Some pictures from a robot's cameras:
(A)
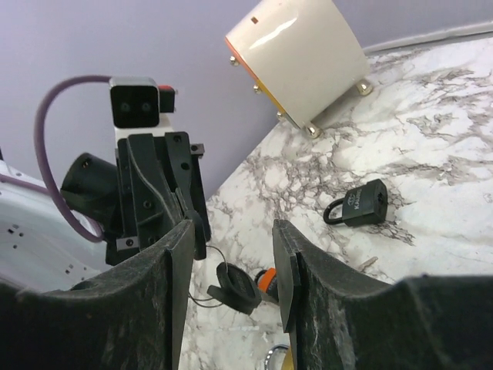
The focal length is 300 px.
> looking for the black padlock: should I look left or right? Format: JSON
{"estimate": "right"}
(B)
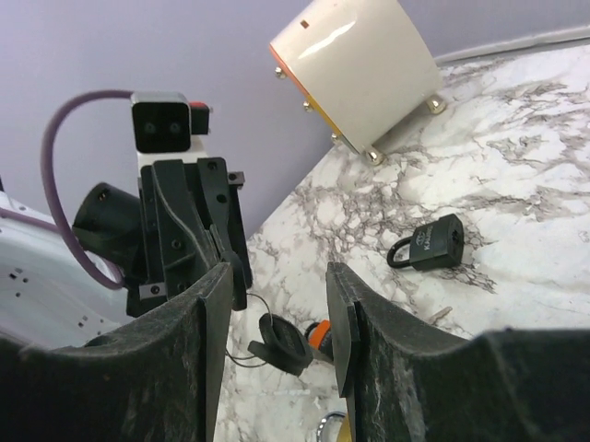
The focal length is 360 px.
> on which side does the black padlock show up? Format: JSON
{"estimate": "right"}
